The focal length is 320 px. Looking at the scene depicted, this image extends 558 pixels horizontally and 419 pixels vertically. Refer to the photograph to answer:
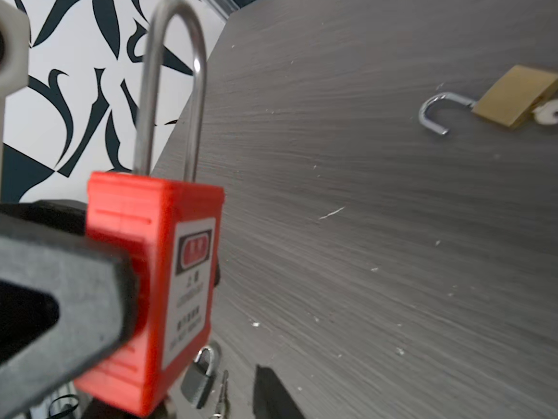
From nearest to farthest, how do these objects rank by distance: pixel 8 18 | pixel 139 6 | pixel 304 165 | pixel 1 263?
pixel 1 263
pixel 8 18
pixel 304 165
pixel 139 6

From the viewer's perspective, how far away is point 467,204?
25.1 centimetres

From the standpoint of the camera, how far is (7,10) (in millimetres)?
94

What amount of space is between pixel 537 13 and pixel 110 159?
62.4cm

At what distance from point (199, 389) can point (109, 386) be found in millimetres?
276

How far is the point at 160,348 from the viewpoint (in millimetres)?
62

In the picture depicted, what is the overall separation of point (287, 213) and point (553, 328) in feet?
0.633

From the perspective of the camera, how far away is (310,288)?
0.291 meters

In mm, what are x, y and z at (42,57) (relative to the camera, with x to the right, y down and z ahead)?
(-428, -263, 494)

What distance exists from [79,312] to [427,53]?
34.5 centimetres

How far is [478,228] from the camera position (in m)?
0.241

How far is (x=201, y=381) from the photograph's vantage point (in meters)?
0.305

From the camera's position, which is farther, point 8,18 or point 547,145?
point 547,145

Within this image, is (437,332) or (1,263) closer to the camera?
(1,263)

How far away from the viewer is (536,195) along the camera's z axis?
23.3 centimetres

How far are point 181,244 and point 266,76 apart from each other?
0.452 m

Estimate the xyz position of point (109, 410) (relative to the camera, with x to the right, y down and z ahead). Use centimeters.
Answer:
(-3.9, 4.4, 6.9)

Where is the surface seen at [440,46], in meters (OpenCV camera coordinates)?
(0.130, -0.131, 0.319)

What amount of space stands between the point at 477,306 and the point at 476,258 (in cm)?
2.7

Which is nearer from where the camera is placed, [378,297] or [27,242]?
[27,242]

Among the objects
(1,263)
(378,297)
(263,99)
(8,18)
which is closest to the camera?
(1,263)

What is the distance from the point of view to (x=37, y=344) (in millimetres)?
53

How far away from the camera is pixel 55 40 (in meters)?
0.505
